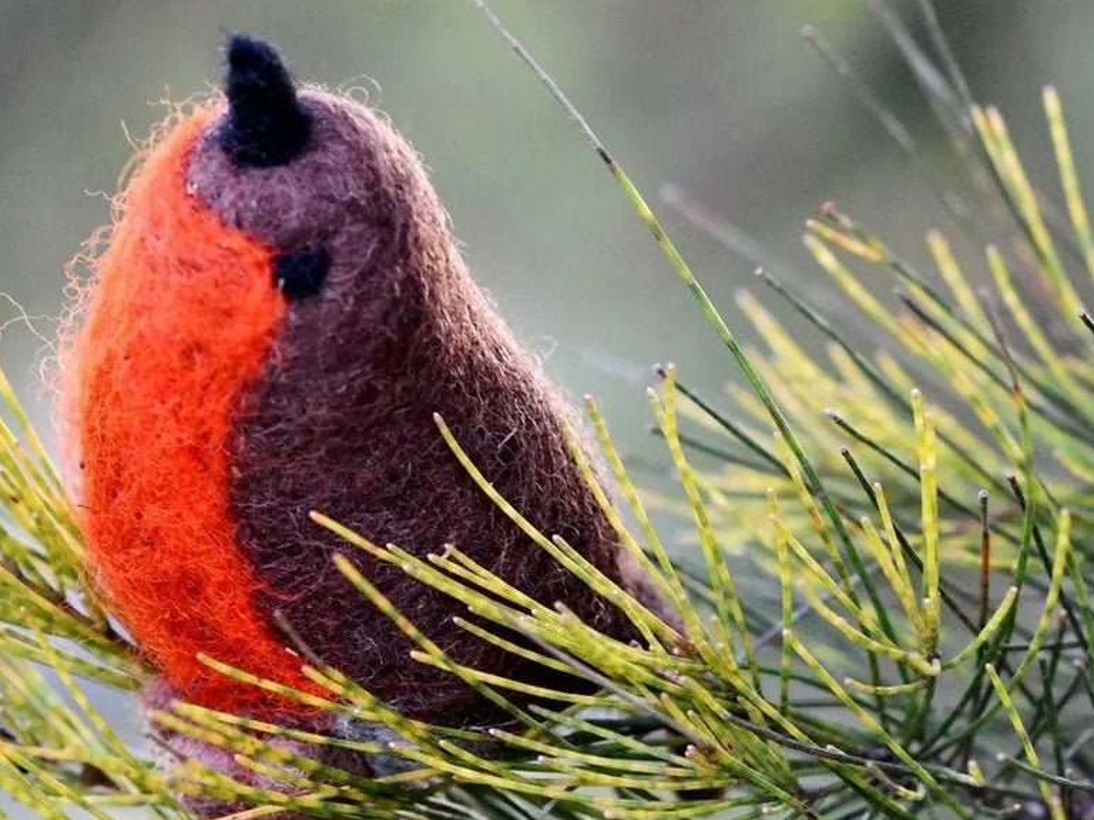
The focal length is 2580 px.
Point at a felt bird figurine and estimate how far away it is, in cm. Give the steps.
Pixel: (306, 412)
Opposite edges: (231, 43), (368, 760)
Span in pixels = sqrt((368 - 231)^2 + (760 - 43)^2) = 730 px
Actual span: about 8.5 cm
Depth = focal length * actual span / span in pixels = 2580 * 8.5 / 730 = 30.0 cm
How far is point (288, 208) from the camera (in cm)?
28.9
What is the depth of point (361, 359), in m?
0.292
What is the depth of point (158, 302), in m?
0.297
